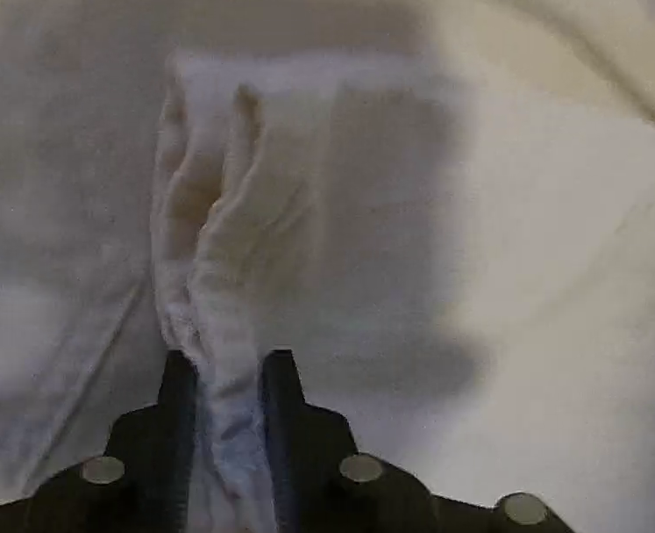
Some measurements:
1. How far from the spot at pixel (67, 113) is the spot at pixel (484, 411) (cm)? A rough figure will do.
13 cm
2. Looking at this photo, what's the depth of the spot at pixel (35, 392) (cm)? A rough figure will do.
10 cm
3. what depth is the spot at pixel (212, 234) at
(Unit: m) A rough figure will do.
0.11 m
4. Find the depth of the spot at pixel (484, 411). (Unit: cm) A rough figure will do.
15 cm
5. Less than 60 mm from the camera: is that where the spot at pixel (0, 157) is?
No
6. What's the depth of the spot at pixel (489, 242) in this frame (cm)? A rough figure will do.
14 cm
